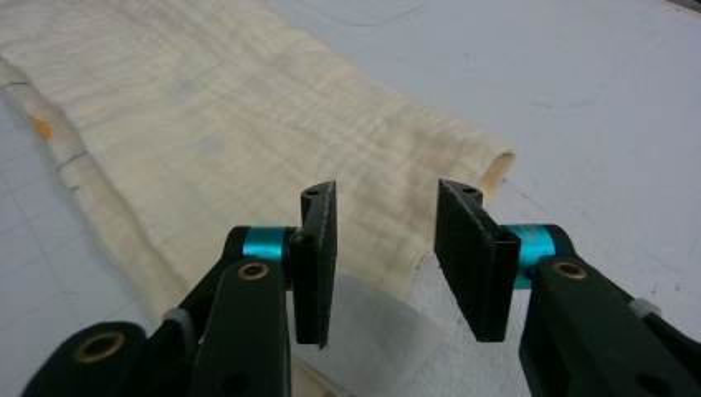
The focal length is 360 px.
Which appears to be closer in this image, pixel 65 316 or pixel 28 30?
pixel 65 316

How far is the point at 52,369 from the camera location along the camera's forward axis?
4.7cm

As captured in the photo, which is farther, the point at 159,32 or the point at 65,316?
the point at 159,32

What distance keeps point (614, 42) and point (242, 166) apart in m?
0.26

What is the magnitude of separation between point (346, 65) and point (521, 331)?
0.551 feet

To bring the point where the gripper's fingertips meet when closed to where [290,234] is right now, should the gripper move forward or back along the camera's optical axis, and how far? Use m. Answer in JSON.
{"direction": "back", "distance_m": 0.031}

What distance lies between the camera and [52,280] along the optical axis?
12.7 centimetres

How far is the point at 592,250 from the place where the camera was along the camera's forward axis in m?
0.15

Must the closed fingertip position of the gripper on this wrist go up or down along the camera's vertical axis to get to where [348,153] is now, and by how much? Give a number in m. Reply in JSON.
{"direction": "up", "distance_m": 0.028}

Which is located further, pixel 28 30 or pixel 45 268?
pixel 28 30

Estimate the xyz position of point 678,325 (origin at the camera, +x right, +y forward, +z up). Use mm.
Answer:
(119, 130, -46)

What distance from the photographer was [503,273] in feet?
0.23

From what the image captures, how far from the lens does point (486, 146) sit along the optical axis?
0.16m

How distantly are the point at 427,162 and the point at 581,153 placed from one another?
8.2 centimetres

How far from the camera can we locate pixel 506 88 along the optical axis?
209mm

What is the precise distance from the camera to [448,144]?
0.550ft

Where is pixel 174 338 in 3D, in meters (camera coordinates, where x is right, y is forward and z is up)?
(-0.030, 0.060, -0.024)

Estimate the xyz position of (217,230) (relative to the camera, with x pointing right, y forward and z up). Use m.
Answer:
(-0.053, 0.142, -0.013)

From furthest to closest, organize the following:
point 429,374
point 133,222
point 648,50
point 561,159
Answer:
point 648,50
point 561,159
point 133,222
point 429,374

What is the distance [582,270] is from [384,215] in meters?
0.09

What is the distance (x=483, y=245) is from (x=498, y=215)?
91 mm

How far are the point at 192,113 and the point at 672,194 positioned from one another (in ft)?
0.77

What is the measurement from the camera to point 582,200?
16.2cm

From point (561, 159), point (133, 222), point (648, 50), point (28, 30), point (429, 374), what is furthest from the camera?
point (648, 50)

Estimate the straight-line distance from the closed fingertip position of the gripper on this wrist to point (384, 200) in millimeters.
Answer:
44

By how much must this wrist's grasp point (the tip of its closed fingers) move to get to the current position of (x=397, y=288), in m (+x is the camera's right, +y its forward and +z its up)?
(0.009, 0.020, -0.027)

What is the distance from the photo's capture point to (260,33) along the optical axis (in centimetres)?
22.9
